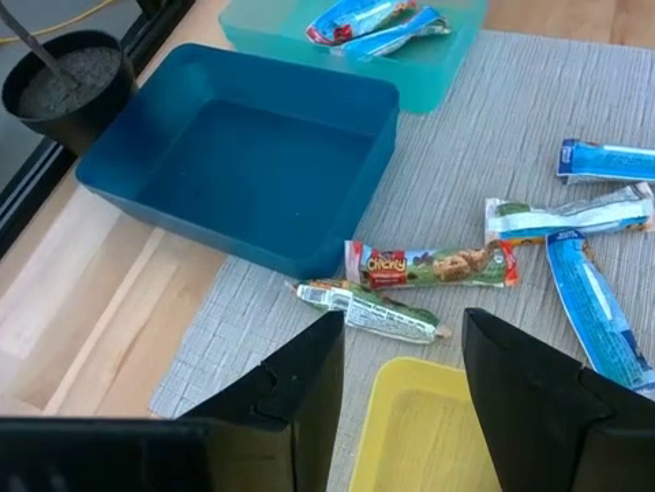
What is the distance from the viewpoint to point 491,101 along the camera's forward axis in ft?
1.457

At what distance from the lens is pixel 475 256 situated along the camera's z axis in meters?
0.340

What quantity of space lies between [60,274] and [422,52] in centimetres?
44.5

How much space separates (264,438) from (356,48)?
493 millimetres

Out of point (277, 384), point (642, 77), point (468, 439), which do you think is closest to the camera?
point (277, 384)

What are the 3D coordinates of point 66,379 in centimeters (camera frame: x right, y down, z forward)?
(-22.7, 11.6, 39.2)

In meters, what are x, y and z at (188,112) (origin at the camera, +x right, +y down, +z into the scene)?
(-0.155, -0.150, 0.505)

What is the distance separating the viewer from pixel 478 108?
0.443 metres

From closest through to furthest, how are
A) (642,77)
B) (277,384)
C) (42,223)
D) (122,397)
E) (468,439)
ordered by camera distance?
(277,384) < (468,439) < (122,397) < (642,77) < (42,223)

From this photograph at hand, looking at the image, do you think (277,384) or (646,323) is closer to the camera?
(277,384)

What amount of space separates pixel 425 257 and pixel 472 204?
0.274ft

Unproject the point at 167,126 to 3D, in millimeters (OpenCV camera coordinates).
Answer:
(-172, -129, 485)

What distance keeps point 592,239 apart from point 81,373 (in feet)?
1.482

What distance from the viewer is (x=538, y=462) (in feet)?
0.218

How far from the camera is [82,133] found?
1.408 feet

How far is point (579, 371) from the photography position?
0.225 feet

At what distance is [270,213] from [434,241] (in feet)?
0.518

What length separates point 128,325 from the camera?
40.4 cm

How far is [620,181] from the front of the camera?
1.172 feet

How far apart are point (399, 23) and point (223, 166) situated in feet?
0.855

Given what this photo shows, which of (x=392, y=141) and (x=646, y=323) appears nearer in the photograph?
(x=646, y=323)

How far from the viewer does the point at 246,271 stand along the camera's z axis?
0.407 m

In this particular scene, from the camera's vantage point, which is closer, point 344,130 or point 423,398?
point 423,398
